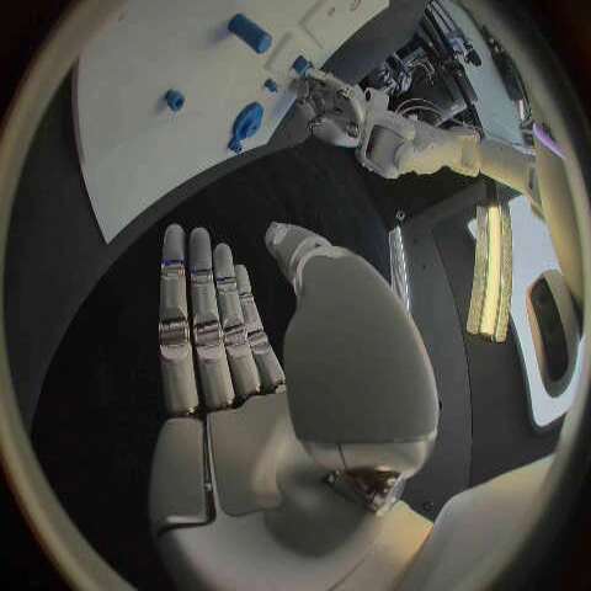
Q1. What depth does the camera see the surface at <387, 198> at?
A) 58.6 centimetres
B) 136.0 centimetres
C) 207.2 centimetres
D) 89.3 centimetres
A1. C

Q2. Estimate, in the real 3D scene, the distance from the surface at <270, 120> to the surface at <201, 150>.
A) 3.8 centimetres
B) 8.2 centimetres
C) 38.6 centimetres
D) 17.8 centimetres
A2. D

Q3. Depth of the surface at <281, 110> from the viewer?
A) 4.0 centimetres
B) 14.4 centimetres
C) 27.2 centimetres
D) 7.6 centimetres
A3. C

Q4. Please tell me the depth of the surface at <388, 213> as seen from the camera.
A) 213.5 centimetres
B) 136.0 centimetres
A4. A

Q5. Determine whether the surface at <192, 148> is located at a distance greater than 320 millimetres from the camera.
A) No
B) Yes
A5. A

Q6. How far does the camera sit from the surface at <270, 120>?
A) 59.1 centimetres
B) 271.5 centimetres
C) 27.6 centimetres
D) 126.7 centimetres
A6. C

